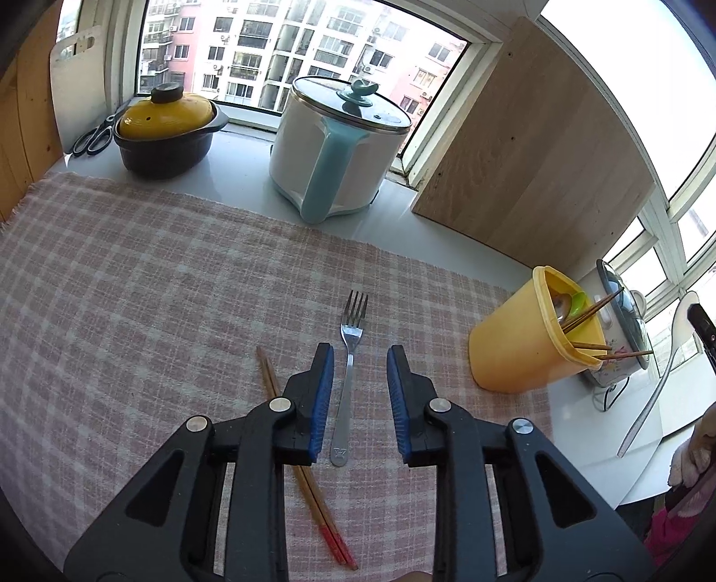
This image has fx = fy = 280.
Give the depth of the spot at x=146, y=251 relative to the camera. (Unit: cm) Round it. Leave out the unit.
24
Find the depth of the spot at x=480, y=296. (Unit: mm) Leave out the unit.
407
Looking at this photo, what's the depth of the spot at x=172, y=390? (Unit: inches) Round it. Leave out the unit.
7
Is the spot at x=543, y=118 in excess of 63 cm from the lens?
no
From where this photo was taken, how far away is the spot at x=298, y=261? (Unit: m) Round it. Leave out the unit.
0.31
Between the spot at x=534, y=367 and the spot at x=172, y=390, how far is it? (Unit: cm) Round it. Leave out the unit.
35
